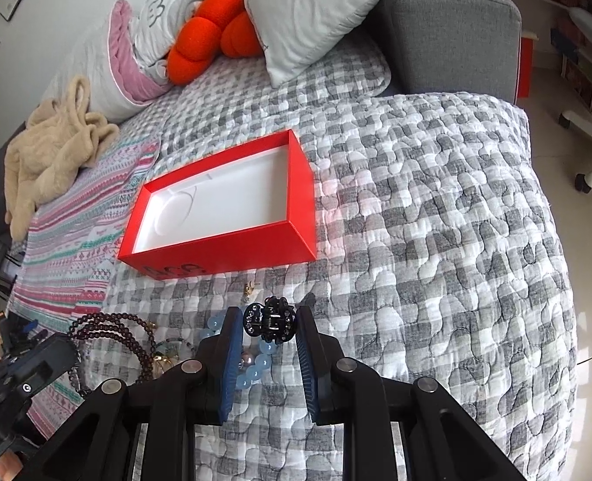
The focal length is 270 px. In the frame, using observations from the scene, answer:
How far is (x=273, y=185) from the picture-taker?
21.1 centimetres

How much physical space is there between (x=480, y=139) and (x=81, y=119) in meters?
0.999

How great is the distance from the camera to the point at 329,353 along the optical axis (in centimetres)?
8.6

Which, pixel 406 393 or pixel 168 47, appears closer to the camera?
pixel 406 393

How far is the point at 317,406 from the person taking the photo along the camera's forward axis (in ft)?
0.217

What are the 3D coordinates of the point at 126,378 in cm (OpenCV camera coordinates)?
(-17.1, 14.2, 20.8)

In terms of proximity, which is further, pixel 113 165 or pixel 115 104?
pixel 115 104

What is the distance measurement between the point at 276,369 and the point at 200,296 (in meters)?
0.102

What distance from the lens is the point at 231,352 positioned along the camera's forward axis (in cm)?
8.7

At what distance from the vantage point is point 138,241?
0.789 feet

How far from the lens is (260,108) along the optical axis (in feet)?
1.257

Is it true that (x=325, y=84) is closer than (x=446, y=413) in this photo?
No

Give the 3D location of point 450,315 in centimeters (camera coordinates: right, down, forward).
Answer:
(10.4, 4.8, 15.2)

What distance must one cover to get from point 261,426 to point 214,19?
2.563ft

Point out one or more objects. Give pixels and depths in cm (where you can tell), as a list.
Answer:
- light blue bead bracelet (255, 371)
- beige blanket (56, 144): 65.7 cm
- black hair clip (272, 323): 11.8 cm
- orange knot cushion (209, 34): 50.2 cm

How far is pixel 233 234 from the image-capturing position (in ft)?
0.571

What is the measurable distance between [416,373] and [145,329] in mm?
247

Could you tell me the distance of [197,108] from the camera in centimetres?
47.9
